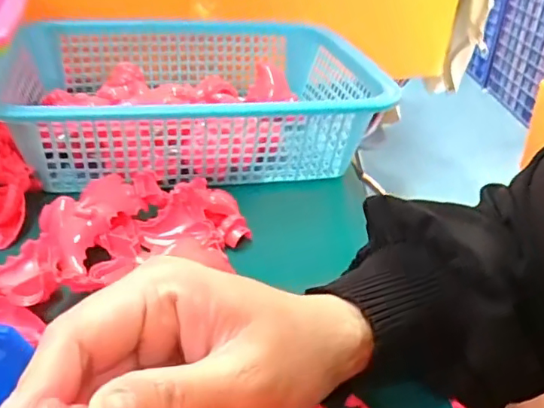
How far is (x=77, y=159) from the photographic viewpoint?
0.44 metres

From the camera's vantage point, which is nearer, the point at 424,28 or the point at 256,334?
the point at 256,334

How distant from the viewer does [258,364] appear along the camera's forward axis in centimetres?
18.3

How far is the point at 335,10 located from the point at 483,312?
373 millimetres

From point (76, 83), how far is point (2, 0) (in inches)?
4.38

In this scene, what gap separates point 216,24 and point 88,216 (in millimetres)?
318

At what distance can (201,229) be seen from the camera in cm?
41.9

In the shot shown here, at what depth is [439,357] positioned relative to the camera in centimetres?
29.3

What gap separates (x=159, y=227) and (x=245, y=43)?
1.011 feet

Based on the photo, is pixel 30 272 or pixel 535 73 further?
pixel 535 73

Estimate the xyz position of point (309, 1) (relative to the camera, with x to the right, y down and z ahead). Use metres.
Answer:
(0.034, -0.184, 0.509)

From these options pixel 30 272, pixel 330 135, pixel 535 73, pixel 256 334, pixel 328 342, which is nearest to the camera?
pixel 256 334

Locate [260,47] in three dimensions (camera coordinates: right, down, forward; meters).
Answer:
(-0.013, -0.181, 0.642)

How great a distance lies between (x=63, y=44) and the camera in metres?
0.61

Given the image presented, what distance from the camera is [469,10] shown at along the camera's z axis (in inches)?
43.19

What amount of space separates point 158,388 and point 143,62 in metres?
0.52

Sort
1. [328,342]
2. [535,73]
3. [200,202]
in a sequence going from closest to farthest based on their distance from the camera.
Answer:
[328,342] < [200,202] < [535,73]

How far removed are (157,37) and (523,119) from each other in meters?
2.17

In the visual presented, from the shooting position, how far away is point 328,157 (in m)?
0.50

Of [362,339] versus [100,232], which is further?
[100,232]

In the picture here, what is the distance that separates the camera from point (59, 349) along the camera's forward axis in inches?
6.49

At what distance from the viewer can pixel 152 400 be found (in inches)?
6.32

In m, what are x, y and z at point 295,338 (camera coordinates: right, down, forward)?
(0.008, 0.049, 0.201)
